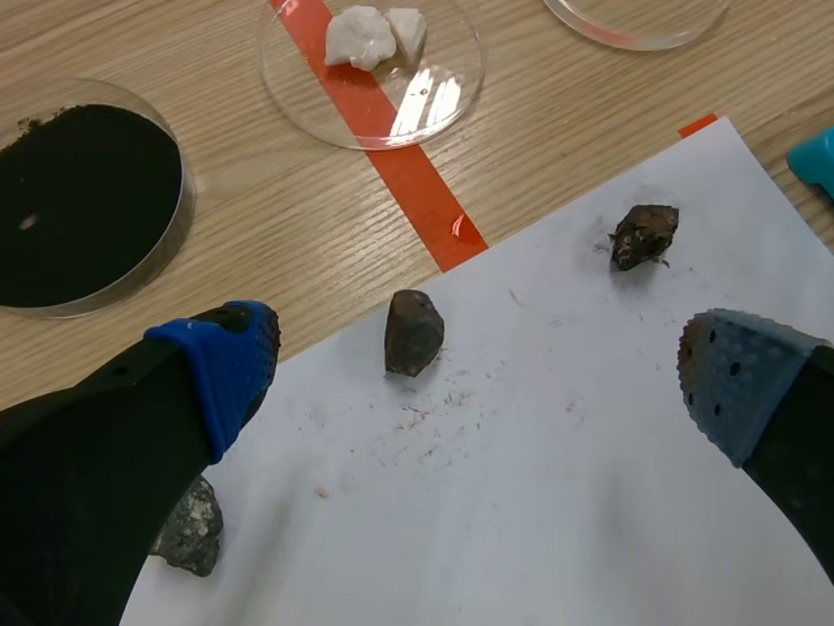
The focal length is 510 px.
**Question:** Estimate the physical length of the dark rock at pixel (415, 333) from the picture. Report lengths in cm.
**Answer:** 2.8

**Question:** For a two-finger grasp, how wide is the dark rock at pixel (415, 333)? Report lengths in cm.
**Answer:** 1.8

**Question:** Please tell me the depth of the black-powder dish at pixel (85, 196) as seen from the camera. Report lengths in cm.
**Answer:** 18.5

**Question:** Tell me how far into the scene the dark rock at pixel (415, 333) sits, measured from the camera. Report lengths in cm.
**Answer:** 16.0

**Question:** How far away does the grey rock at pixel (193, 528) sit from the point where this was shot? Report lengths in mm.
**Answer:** 143

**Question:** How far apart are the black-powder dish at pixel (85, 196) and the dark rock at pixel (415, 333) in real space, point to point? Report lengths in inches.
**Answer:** 5.2

